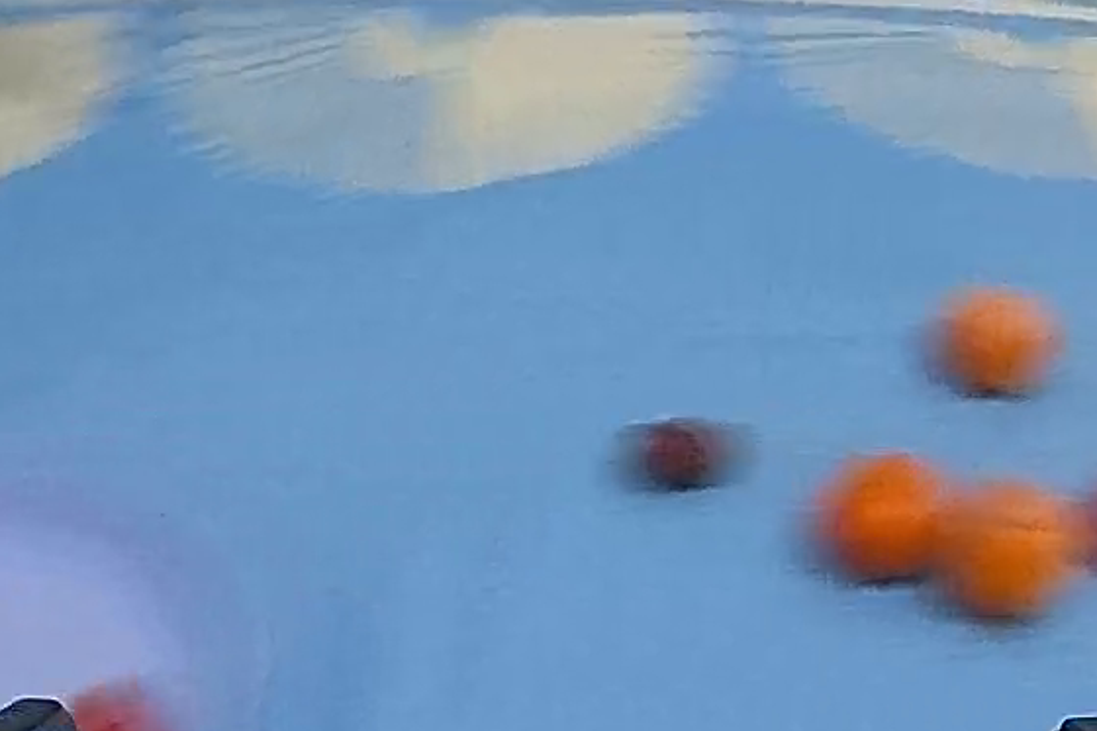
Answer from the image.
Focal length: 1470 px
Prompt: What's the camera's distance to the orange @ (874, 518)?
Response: Roughly 41.4 centimetres.

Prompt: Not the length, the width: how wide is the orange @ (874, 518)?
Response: Roughly 3.6 centimetres.

